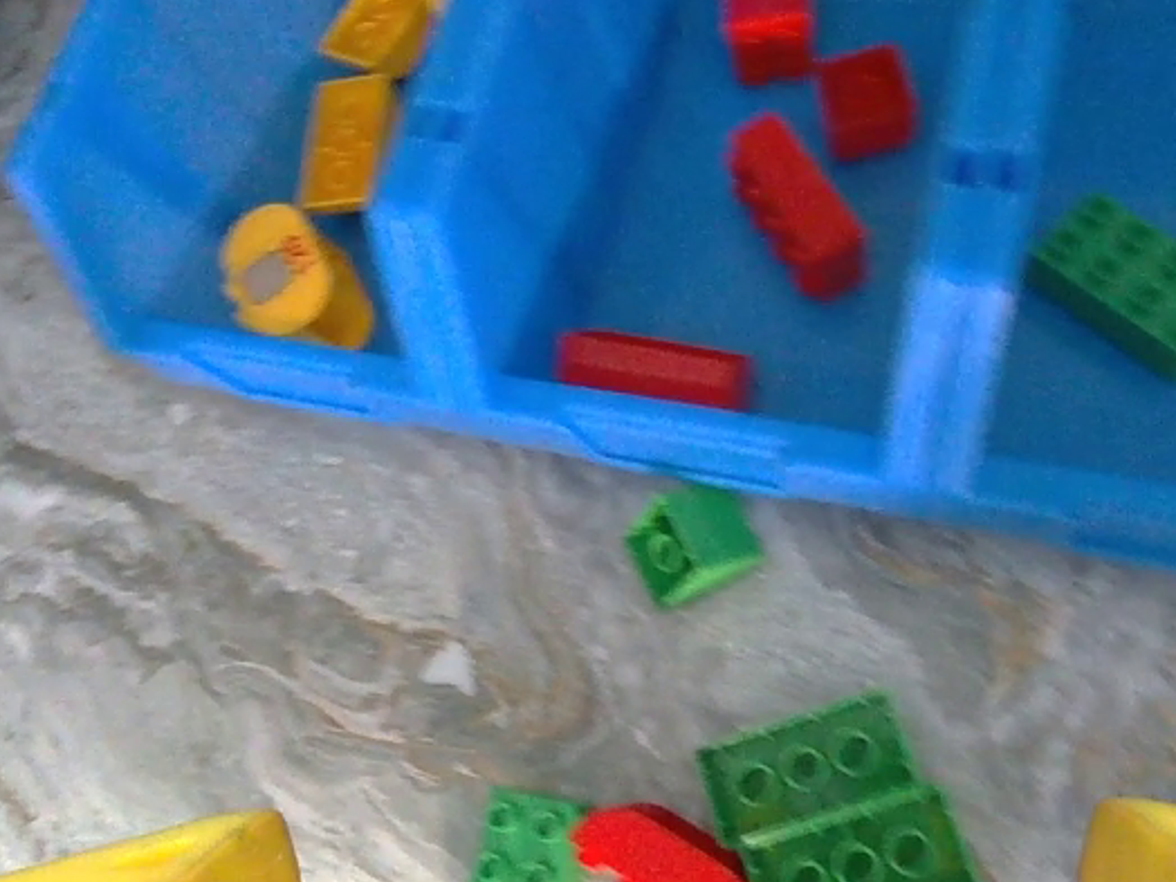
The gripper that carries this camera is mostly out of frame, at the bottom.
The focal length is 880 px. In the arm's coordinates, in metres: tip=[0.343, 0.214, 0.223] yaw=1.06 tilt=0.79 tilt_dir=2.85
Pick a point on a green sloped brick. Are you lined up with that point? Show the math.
Green sloped brick: at (820, 761)
Where the gripper would land if lowered straight down: (821, 824)
Gap right in the picture ≈ 0.001 m
Gap up in the picture ≈ 0.018 m
Picture right, in the arm's axes = (cos(yaw), sin(yaw)) = (cos(1.06), sin(1.06)) = (0.489, 0.872)
Picture up, in the arm's axes = (-sin(yaw), cos(yaw)) = (-0.872, 0.489)
Move = gap right * picture right + gap up * picture up = 0.001 * (0.489, 0.872) + 0.018 * (-0.872, 0.489) = (-0.015, 0.010) m
New position = tip + move = (0.343, 0.214) + (-0.015, 0.010) = (0.328, 0.224) m
Distance to move = sqrt((-0.015)^2 + 0.010^2) = 0.018 m
Lined up (within 0.02 m)? 0.018 < 0.02, so yes
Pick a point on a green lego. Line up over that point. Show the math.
Green lego: at (1159, 301)
Where the gripper would land if lowered straight down: (821, 824)
Gap right in the picture ≈ 0.120 m
Gap up in the picture ≈ 0.158 m
Picture right, in the arm's axes = (cos(yaw), sin(yaw)) = (cos(1.06), sin(1.06)) = (0.489, 0.872)
Picture up, in the arm's axes = (-sin(yaw), cos(yaw)) = (-0.872, 0.489)
Move = gap right * picture right + gap up * picture up = 0.120 * (0.489, 0.872) + 0.158 * (-0.872, 0.489) = (-0.079, 0.182) m
New position = tip + move = (0.343, 0.214) + (-0.079, 0.182) = (0.264, 0.396) m
Distance to move = sqrt((-0.079)^2 + 0.182^2) = 0.198 m
Lined up to begin with (within 0.02 m)? 0.198 >= 0.02, so no
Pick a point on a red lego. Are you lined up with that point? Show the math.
Red lego: at (815, 234)
Where the gripper would land if lowered straight down: (821, 824)
Gap right in the picture ≈ 0.013 m
Gap up in the picture ≈ 0.193 m
Picture right, in the arm's axes = (cos(yaw), sin(yaw)) = (cos(1.06), sin(1.06)) = (0.489, 0.872)
Picture up, in the arm's axes = (-sin(yaw), cos(yaw)) = (-0.872, 0.489)
Move = gap right * picture right + gap up * picture up = 0.013 * (0.489, 0.872) + 0.193 * (-0.872, 0.489) = (-0.162, 0.106) m
New position = tip + move = (0.343, 0.214) + (-0.162, 0.106) = (0.181, 0.320) m
Distance to move = sqrt((-0.162)^2 + 0.106^2) = 0.194 m
Lined up (within 0.02 m)? 0.194 >= 0.02, so no
